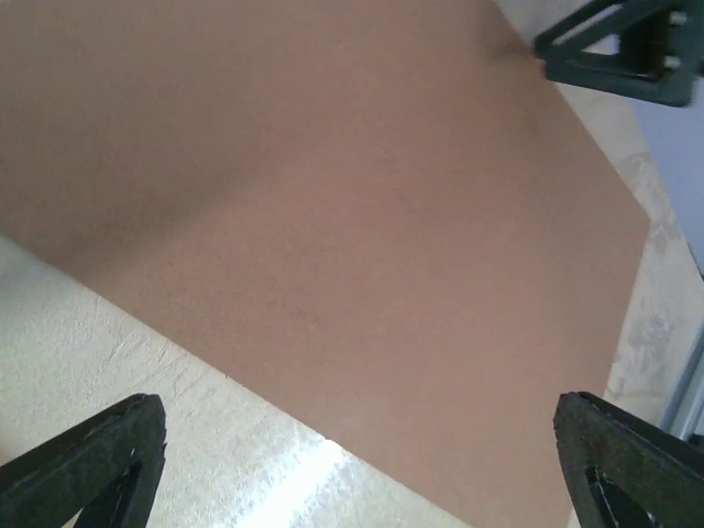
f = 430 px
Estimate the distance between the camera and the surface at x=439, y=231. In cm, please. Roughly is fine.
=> around 26 centimetres
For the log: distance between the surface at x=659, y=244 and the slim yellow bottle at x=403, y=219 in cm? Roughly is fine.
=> I don't see any slim yellow bottle in this image.
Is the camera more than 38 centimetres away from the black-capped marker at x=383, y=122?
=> I don't see a black-capped marker.
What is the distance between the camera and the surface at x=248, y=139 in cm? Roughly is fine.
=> around 20 centimetres
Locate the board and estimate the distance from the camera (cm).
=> x=352, y=210, 23 centimetres
